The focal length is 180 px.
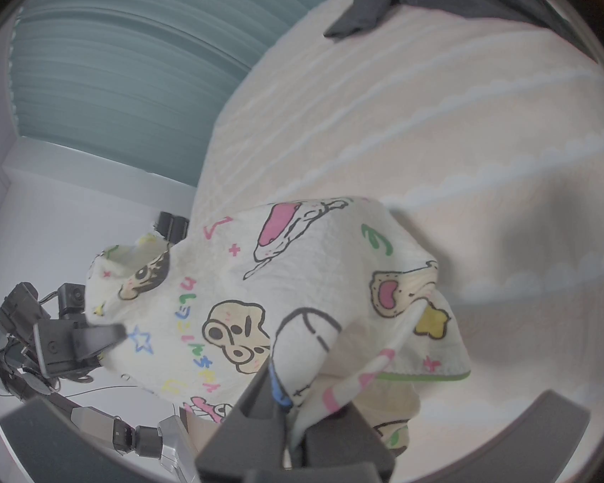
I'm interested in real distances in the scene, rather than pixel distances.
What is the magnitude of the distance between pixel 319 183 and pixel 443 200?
0.137m

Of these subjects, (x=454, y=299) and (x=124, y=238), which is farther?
(x=124, y=238)

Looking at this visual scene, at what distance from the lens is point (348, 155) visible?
197 mm

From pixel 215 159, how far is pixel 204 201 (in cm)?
20.4

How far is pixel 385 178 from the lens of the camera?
159mm

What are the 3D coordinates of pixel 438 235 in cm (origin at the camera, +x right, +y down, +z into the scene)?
(10.0, -0.6, 11.8)

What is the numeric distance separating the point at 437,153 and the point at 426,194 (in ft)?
0.130

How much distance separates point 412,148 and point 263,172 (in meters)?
0.261

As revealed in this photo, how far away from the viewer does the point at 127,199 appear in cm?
159.2

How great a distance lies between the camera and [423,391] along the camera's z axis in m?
0.088

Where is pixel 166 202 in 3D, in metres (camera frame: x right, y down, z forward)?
(-1.701, -0.517, 1.956)

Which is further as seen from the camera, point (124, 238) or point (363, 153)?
point (124, 238)

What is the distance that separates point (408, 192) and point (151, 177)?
2.712 meters

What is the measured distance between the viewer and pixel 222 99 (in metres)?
1.243

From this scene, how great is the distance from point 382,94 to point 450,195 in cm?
15.3

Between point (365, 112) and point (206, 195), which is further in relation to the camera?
point (206, 195)

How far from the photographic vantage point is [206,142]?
1669mm

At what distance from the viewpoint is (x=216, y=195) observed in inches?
20.69

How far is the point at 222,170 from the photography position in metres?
0.556

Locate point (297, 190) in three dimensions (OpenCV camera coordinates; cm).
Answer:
(-0.5, -6.9, 24.5)

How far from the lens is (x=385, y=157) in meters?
0.163

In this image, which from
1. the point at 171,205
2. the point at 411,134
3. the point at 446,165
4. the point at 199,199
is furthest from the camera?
the point at 171,205

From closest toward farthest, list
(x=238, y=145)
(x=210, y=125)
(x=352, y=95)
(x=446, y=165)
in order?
(x=446, y=165) → (x=352, y=95) → (x=238, y=145) → (x=210, y=125)
